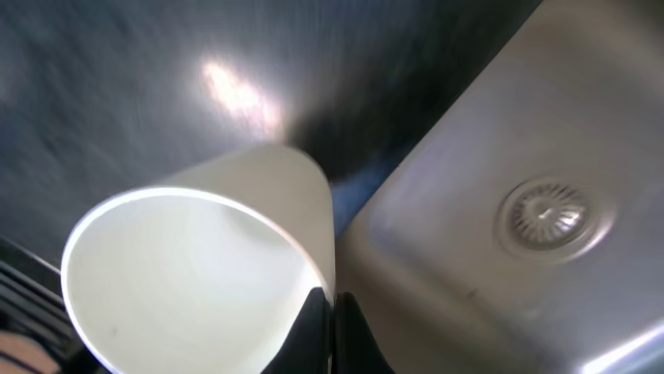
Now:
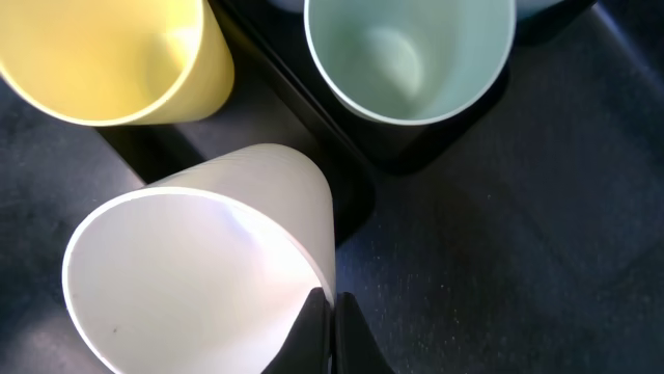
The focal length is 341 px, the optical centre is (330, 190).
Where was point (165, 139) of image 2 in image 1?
out of view
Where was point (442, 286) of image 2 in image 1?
out of view
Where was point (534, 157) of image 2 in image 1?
out of view
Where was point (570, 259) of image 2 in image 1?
out of view
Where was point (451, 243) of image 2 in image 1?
out of view
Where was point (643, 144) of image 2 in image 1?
out of view
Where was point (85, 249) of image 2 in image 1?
on the gripper
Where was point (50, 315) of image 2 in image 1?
out of view
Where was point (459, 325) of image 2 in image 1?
out of view
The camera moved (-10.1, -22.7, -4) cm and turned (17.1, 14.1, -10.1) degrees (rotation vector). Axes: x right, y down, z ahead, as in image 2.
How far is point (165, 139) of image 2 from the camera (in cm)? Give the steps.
In image 1: out of view, so can't triangulate
Depth: about 19.8 cm
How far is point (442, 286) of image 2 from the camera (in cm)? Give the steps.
In image 1: out of view, so can't triangulate
Depth: about 21.0 cm
